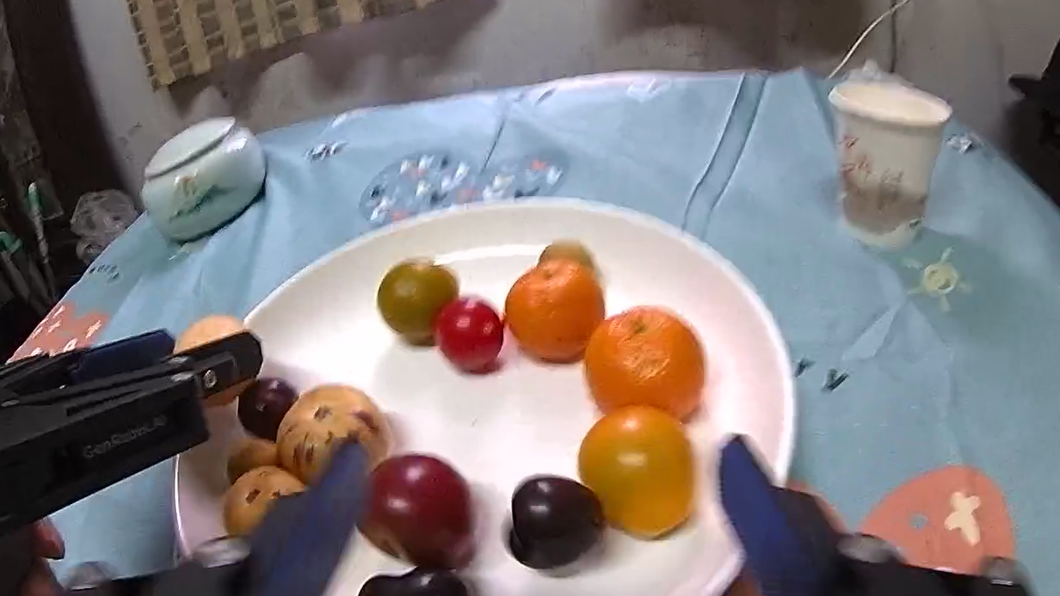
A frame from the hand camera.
Which way would a fan aimed from the green-brown fruit seen at (417, 298) at the yellow-orange tomato seen at (637, 470) push the air, right or left as seen by the camera?
A: right B: left
=> A
Which way does the red cherry tomato seen at (471, 334) slide in the picture if it's pulled toward the yellow-orange tomato seen at (637, 470), right or left?
A: right B: left
=> A
